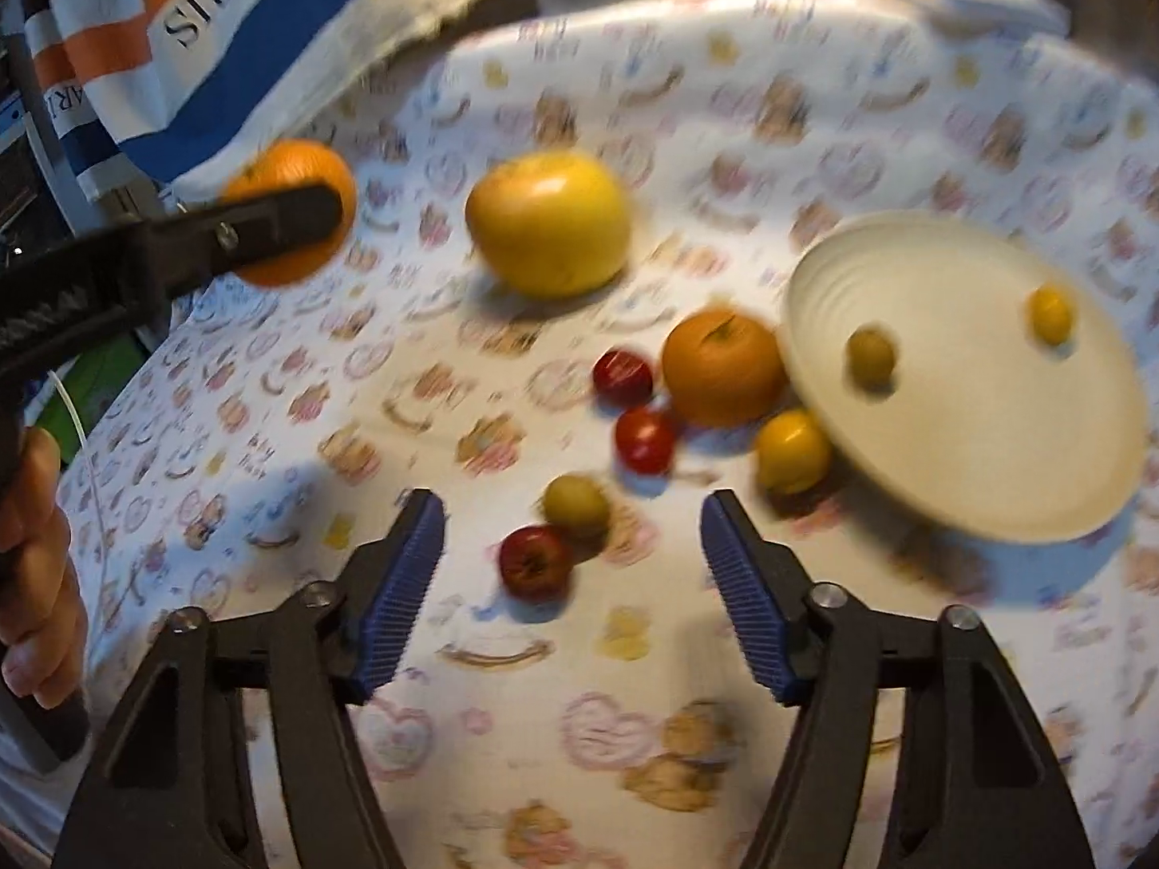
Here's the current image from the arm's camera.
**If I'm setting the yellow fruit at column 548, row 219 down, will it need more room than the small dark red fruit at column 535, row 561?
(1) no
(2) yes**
2

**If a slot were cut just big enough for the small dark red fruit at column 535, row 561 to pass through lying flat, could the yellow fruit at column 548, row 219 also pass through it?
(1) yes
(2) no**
2

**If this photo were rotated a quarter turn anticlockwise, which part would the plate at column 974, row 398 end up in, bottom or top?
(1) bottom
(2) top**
2

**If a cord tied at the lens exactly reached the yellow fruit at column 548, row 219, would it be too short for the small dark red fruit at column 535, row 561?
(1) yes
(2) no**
2

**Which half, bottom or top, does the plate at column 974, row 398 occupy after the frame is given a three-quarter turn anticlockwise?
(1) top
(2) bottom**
2

